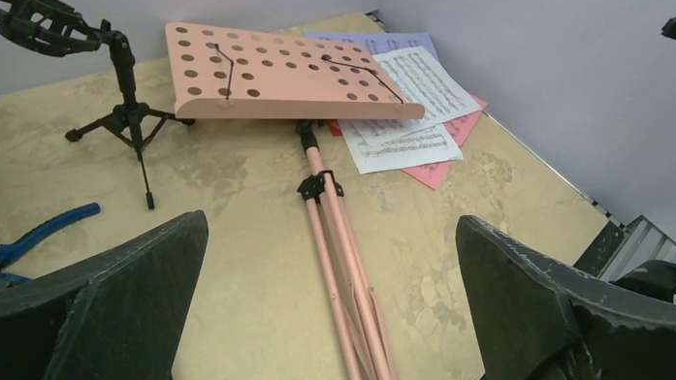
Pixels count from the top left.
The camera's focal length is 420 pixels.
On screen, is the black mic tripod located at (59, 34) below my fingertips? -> no
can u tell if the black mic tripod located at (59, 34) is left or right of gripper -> left
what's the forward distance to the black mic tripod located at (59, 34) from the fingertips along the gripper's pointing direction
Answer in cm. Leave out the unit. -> 24.1
